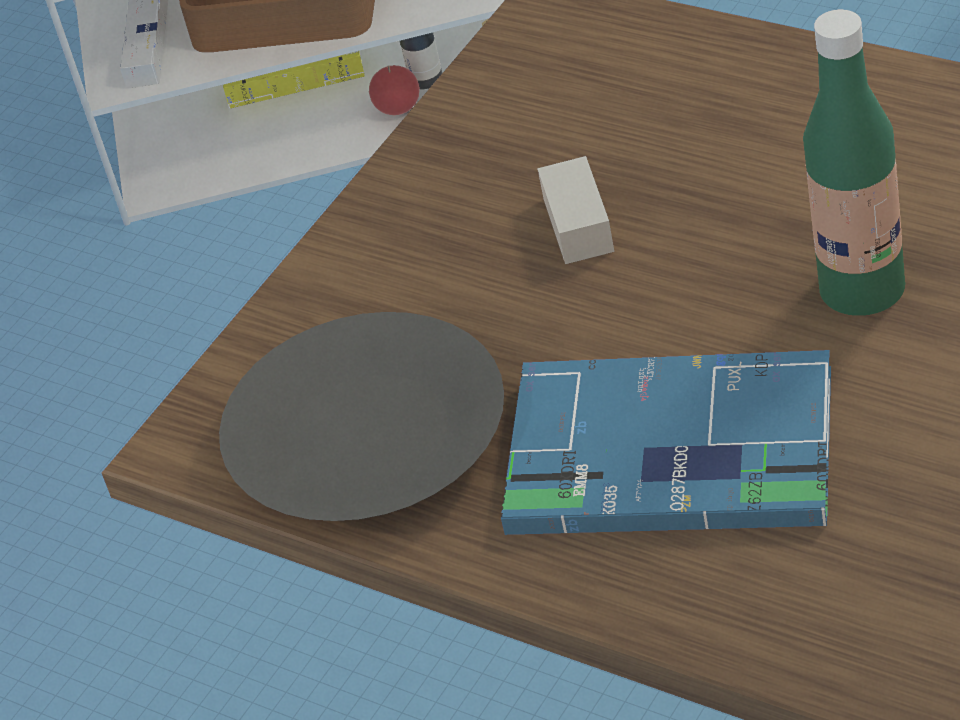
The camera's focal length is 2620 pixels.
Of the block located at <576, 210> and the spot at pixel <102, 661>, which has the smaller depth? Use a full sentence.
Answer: Looking at the block located at <576, 210> and the spot at pixel <102, 661>, the camera sits closer to the block located at <576, 210>.
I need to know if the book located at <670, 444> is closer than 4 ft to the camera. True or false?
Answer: False.
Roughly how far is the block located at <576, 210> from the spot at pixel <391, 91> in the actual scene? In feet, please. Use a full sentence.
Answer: The direct distance between the block located at <576, 210> and the spot at pixel <391, 91> works out to 5.1 ft.
